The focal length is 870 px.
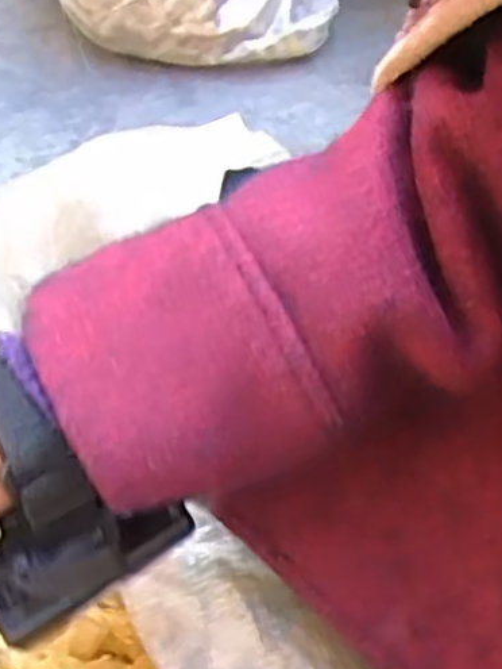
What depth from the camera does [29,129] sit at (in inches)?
42.29

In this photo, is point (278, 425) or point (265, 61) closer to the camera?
point (278, 425)

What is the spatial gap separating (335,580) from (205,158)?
21.1 centimetres

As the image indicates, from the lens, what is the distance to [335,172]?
0.28 m

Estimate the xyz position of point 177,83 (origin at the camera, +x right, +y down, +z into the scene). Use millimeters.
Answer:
(-91, -322, 1133)

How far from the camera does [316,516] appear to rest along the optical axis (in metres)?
0.36

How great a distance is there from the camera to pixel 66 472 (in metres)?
0.27

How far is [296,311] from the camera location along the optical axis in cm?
26.3

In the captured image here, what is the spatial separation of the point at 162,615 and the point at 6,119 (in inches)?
33.57

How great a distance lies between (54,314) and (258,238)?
66 millimetres

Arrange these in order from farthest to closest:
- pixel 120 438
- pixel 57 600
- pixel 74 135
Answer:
pixel 74 135 → pixel 57 600 → pixel 120 438

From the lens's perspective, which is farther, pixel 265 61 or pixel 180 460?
pixel 265 61

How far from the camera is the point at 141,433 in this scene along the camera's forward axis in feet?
0.85

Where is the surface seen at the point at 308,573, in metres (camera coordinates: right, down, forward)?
(0.024, 0.099, 0.359)

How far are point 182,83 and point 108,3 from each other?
0.420 ft

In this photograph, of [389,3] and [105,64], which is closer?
[105,64]

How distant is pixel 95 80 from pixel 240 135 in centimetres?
71.6

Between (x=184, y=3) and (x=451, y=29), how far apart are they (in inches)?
36.30

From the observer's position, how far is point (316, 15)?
115.8cm

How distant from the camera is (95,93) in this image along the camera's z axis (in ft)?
3.59

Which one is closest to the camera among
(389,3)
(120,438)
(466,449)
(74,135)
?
(120,438)

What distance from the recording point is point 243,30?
1152mm

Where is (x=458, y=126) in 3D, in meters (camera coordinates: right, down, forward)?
(0.063, -0.063, 0.256)
